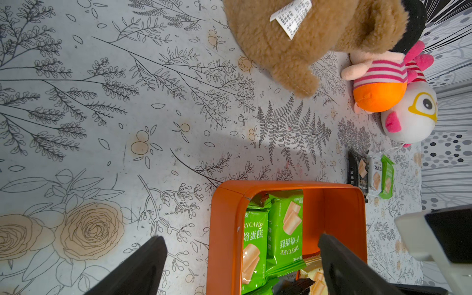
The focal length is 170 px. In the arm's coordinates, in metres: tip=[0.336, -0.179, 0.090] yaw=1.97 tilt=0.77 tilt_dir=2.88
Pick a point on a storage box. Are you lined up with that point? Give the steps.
Storage box: at (333, 202)
Where the gripper would land if lowered vertically: (196, 211)
Error right in the picture ≈ 0.199 m
Error up in the picture ≈ -0.008 m, after correcting for the viewing angle (in raw pixels, the point is above the landing spot)
Picture right, in the arm's axes = (cos(yaw), sin(yaw)) = (cos(1.97), sin(1.97)) = (-0.389, 0.921)
Picture up, in the arm's axes = (-sin(yaw), cos(yaw)) = (-0.921, -0.389)
Move = error right * picture right + error up * picture up = 0.199 * (-0.389, 0.921) + (-0.008) * (-0.921, -0.389) = (-0.070, 0.186) m
Goal = tip + move = (0.336, -0.179) + (-0.070, 0.186) = (0.266, 0.007) m
Distance to move = sqrt((-0.070)^2 + 0.186^2) = 0.199 m
Lined up (within 0.02 m)? 0.199 >= 0.02, so no
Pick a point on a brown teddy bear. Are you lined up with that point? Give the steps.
Brown teddy bear: at (331, 28)
Where the gripper would land if lowered vertically: (196, 211)
Error right in the picture ≈ 0.084 m
Error up in the picture ≈ 0.151 m
Picture right, in the arm's axes = (cos(yaw), sin(yaw)) = (cos(1.97), sin(1.97)) = (-0.389, 0.921)
Picture up, in the arm's axes = (-sin(yaw), cos(yaw)) = (-0.921, -0.389)
Move = error right * picture right + error up * picture up = 0.084 * (-0.389, 0.921) + 0.151 * (-0.921, -0.389) = (-0.172, 0.019) m
Goal = tip + move = (0.336, -0.179) + (-0.172, 0.019) = (0.164, -0.160) m
Distance to move = sqrt((-0.172)^2 + 0.019^2) = 0.173 m
Lined up (within 0.02 m)? 0.173 >= 0.02, so no
